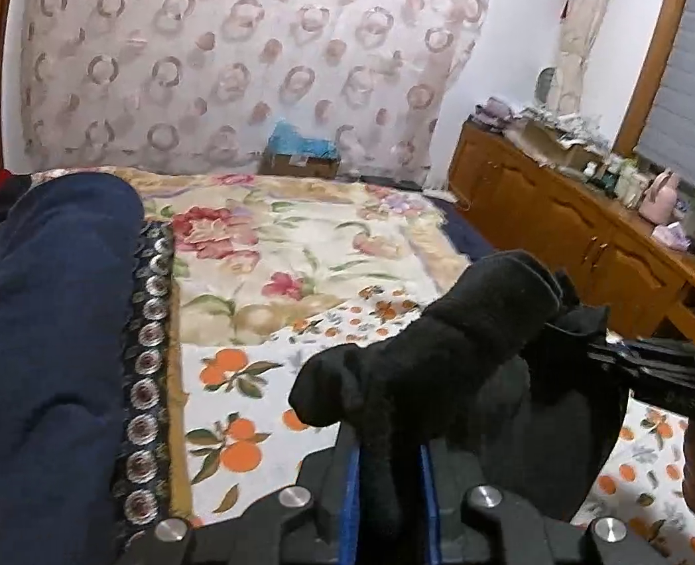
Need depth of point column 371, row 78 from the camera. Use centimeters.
about 184.2 centimeters
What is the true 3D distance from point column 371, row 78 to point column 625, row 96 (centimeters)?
about 126.7 centimeters
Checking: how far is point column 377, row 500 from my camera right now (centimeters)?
about 9.5 centimeters
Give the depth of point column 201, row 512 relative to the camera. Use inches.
about 8.0 inches
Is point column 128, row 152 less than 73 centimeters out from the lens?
no
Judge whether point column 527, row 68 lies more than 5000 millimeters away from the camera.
no
